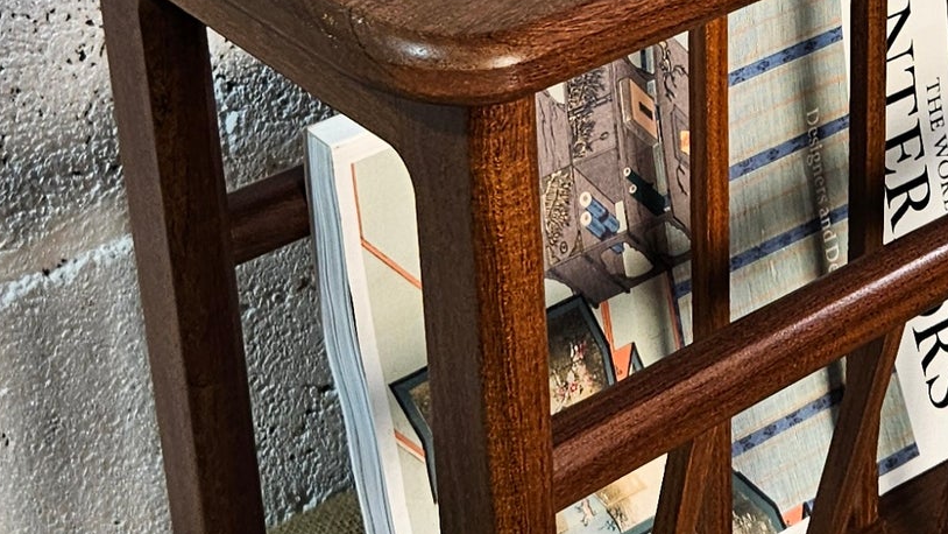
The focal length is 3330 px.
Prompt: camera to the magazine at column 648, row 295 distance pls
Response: Relative to the camera, the magazine at column 648, row 295 sits at a depth of 1164 mm.

